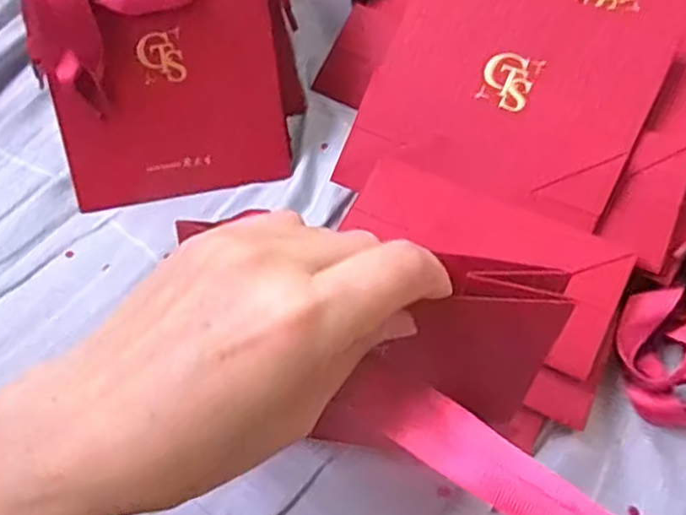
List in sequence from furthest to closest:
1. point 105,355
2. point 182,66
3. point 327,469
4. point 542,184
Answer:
point 182,66
point 542,184
point 327,469
point 105,355

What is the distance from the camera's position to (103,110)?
381 millimetres

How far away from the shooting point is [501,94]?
1.195ft

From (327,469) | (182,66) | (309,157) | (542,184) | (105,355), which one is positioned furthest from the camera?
(309,157)

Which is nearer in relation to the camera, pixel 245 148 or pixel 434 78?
pixel 434 78

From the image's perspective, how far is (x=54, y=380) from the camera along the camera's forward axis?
6.94 inches

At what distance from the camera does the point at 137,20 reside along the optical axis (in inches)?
14.41

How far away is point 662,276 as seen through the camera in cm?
34.7

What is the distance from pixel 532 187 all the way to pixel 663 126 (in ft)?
0.232

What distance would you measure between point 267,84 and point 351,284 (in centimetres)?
26.6

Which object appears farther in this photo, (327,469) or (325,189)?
(325,189)

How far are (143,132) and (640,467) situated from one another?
0.330 m

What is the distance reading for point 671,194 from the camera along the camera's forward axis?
345 mm

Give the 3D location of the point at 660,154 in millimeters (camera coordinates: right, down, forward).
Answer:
(158, -53, 349)

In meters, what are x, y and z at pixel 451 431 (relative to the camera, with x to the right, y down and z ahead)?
(0.030, 0.050, 0.192)

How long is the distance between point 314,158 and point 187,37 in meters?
0.113

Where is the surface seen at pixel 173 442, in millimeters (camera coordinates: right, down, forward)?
(-45, 48, 163)

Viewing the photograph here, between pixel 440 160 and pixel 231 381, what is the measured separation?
232mm

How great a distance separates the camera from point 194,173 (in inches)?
16.05

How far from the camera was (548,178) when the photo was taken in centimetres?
35.0

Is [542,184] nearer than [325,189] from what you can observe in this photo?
Yes

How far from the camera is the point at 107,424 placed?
0.165 m

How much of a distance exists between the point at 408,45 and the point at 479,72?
43mm
